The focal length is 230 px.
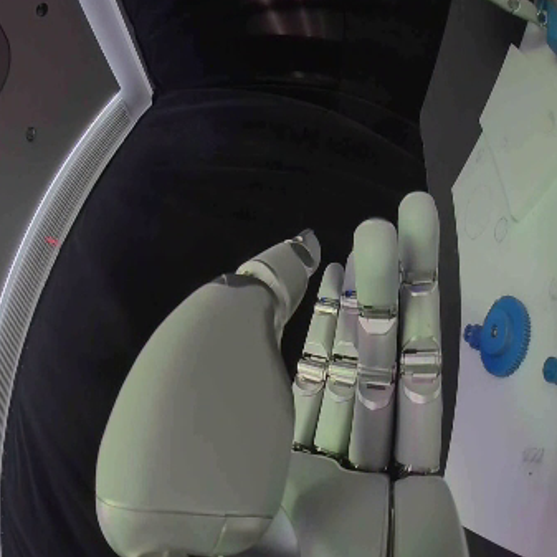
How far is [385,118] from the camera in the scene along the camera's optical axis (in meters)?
0.85

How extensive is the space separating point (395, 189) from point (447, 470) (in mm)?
759

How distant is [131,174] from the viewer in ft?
3.19

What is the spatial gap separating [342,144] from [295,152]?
19.3 cm

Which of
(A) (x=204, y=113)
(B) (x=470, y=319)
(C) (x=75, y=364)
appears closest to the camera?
(B) (x=470, y=319)

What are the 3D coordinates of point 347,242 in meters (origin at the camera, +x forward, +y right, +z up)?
(0.711, 0.224, 0.098)

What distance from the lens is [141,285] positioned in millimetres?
768

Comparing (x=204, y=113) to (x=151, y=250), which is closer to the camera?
(x=151, y=250)

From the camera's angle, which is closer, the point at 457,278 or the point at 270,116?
the point at 457,278

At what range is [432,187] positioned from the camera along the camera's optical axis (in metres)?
0.41

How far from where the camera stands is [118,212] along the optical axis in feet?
2.96

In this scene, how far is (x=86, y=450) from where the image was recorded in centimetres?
58.1

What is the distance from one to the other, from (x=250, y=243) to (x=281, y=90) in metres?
0.69

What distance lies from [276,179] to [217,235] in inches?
10.84

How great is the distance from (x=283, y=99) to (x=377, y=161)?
491 mm

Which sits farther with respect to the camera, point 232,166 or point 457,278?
point 232,166

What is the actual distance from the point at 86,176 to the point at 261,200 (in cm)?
106.3

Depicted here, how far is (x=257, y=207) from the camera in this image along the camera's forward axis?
79.5 cm

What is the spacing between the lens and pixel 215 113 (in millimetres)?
993

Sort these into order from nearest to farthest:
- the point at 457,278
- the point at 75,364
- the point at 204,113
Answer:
the point at 457,278, the point at 75,364, the point at 204,113

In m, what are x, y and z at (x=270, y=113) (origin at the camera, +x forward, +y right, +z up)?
(0.932, -0.032, 0.604)

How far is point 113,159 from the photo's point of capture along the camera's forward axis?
105.1cm

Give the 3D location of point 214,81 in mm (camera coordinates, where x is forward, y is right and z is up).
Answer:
(1060, -340, 888)
